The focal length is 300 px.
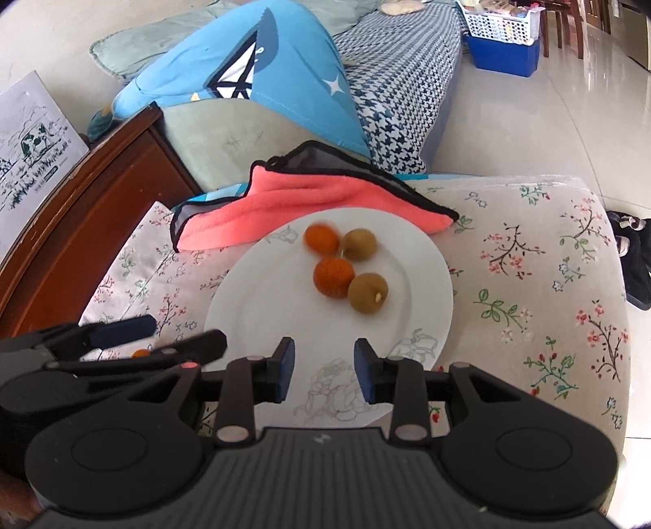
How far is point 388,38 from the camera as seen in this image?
64.6 centimetres

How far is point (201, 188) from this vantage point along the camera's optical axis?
1.671 ft

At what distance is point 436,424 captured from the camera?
15.7 centimetres

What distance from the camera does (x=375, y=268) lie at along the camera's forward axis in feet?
0.784

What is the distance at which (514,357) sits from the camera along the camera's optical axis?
6.41 inches

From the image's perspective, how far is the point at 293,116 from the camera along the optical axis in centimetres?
30.9

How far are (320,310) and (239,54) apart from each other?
11.33 inches

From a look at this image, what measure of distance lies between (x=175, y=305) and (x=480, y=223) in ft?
1.052

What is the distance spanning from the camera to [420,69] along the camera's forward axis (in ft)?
1.851

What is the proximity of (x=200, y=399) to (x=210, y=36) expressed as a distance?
1.207ft

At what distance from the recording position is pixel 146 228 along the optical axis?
15.67 inches

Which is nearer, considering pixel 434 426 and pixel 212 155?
pixel 434 426

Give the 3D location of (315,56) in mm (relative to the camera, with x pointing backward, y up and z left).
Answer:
(-257, 227, 6)

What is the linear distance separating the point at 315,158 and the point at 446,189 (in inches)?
5.82

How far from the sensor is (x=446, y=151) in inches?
33.16

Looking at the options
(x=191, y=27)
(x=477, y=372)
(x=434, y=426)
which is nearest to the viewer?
(x=477, y=372)

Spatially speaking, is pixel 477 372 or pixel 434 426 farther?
pixel 434 426

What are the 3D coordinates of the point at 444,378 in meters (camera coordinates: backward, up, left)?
(-0.085, -0.032, -0.038)

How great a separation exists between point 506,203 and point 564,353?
149mm

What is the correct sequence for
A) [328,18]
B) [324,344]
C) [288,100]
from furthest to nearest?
[328,18] > [288,100] > [324,344]

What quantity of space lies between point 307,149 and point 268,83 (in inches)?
3.57

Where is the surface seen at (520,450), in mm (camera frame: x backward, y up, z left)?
(-44, -36, -41)

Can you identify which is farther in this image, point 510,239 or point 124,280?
point 124,280
